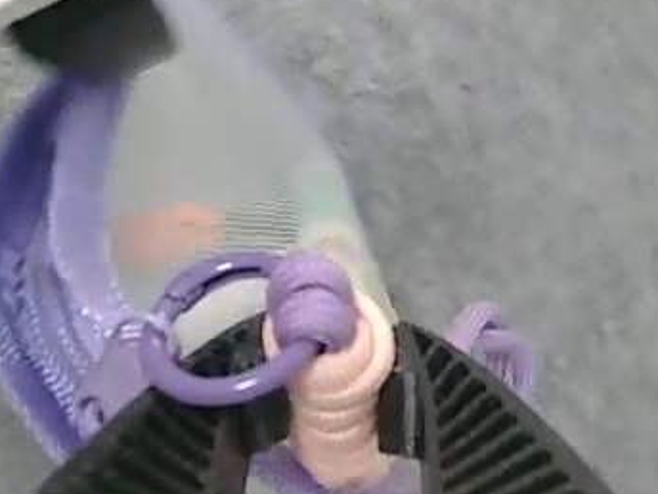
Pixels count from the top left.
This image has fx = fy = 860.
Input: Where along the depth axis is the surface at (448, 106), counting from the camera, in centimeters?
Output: Roughly 38.4 cm.
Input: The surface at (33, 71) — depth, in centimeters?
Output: Approximately 32.2 cm.
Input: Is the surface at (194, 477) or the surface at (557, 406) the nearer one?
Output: The surface at (194, 477), I think.
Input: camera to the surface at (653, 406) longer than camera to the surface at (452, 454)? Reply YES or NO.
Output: YES
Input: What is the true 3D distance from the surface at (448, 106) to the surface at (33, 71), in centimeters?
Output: My estimate is 17.3 cm.
